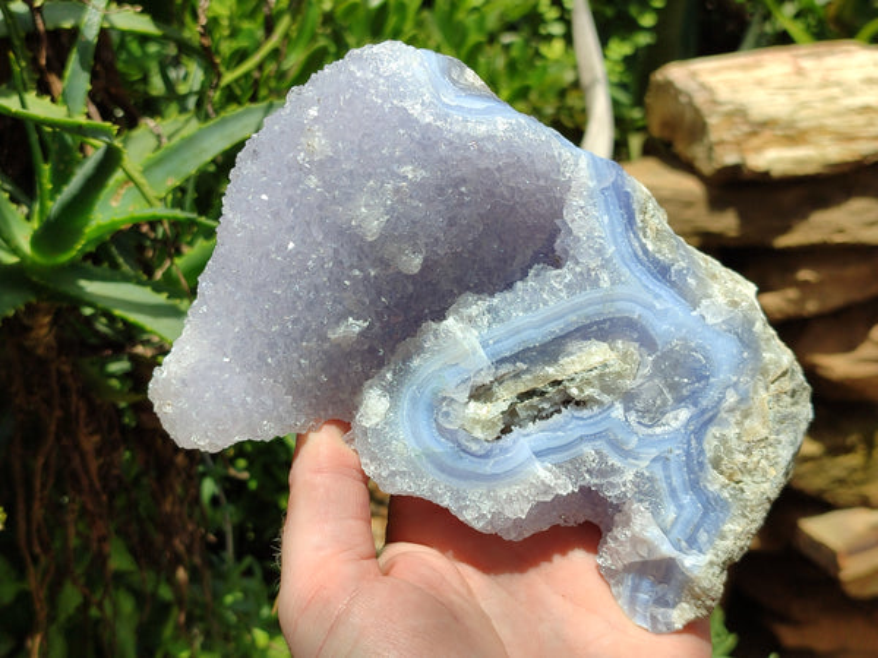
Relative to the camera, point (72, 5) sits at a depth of 0.701 meters.
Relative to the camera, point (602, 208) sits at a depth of 0.598 meters.
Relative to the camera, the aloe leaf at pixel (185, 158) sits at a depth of 0.690 meters.
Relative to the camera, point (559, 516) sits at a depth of 0.616 meters.
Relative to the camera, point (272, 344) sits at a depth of 0.603 meters.
